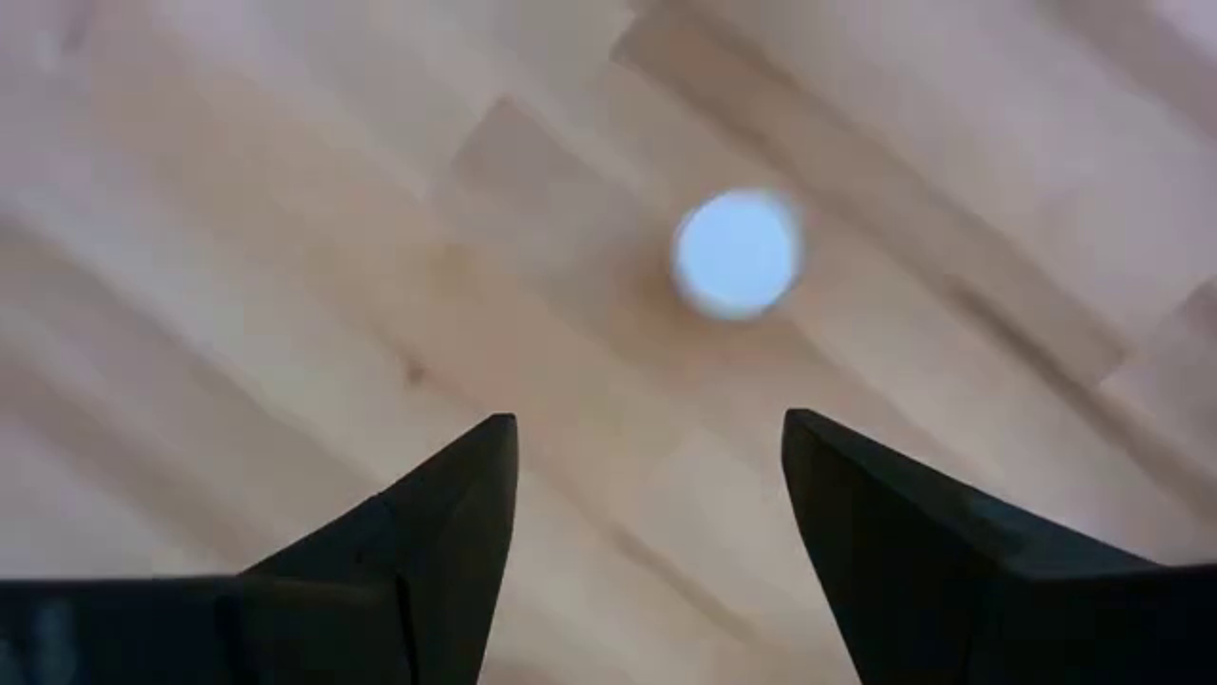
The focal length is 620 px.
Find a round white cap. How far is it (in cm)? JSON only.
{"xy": [740, 252], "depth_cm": 13.6}
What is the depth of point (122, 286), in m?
0.224
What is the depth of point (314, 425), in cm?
22.5
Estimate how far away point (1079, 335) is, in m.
0.186
